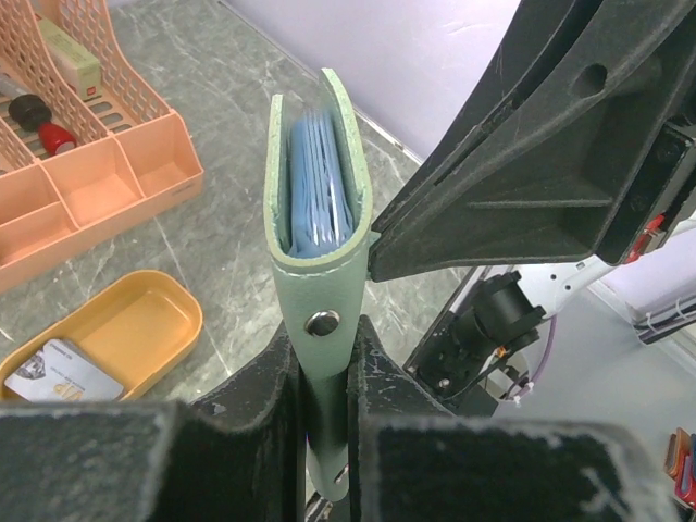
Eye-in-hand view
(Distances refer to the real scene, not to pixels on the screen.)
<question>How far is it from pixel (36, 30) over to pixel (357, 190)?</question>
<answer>59.5 cm.</answer>
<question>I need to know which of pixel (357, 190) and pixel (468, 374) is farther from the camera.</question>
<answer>Pixel (468, 374).</answer>
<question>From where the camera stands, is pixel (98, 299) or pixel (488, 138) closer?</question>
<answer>Pixel (488, 138).</answer>
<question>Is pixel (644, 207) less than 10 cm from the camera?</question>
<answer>No.</answer>
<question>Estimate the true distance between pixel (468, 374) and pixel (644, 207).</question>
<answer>49.1 cm.</answer>
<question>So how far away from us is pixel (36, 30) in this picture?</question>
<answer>51.8 cm.</answer>
